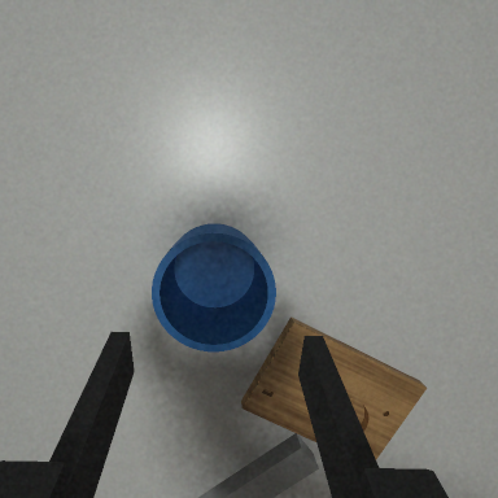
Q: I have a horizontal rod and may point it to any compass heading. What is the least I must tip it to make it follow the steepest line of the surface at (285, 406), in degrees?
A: 0
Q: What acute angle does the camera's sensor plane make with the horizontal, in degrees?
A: 13
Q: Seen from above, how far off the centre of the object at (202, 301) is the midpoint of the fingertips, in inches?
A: 0.5
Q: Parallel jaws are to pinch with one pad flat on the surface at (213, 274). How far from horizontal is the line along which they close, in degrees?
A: 90
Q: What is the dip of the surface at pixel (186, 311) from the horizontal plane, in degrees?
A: 88
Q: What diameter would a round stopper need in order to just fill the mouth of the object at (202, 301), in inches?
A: 2.4
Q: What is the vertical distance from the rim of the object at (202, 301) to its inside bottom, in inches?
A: 2.2
